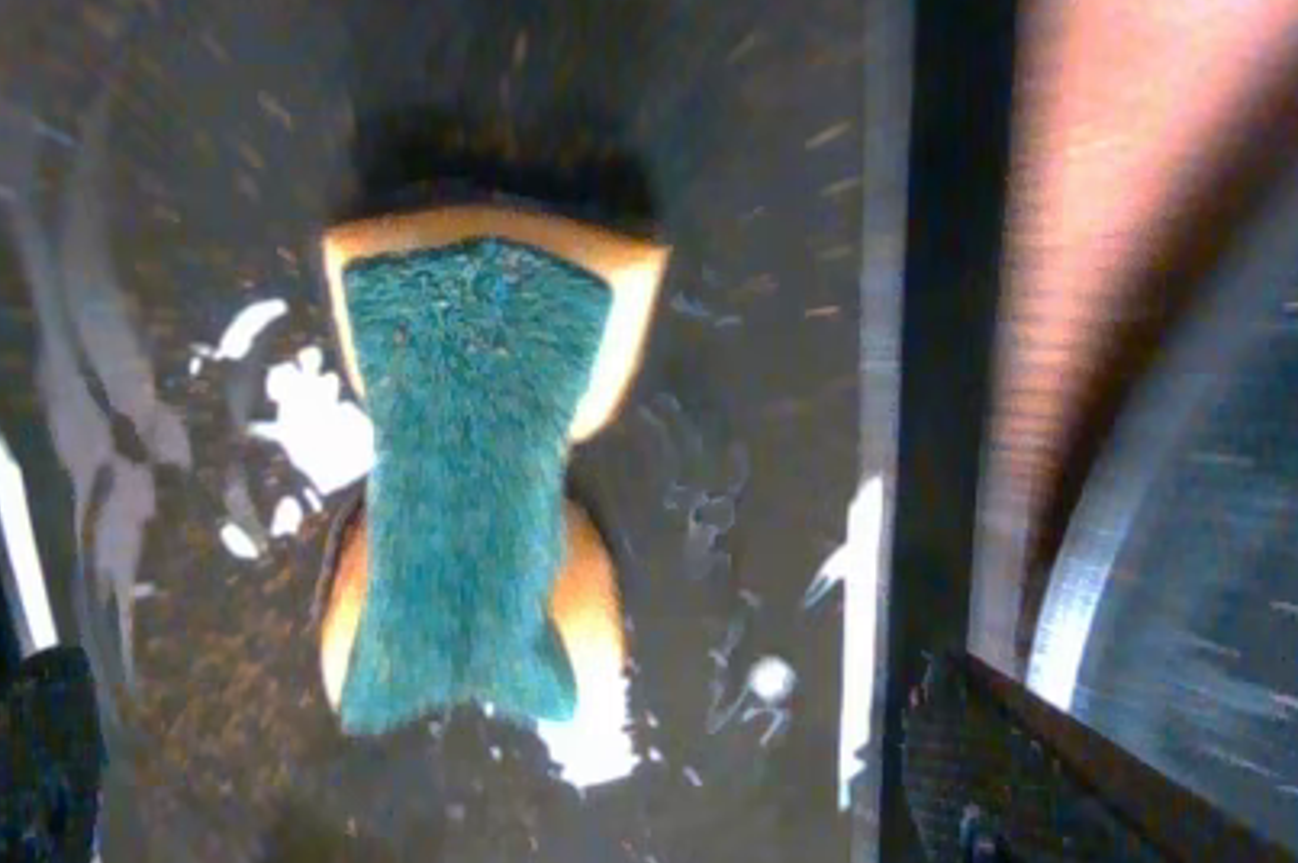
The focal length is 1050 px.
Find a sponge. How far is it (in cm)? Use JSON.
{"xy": [491, 301], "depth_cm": 16.4}
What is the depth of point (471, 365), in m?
0.17
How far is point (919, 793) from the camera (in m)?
0.09
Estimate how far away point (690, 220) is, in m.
0.20
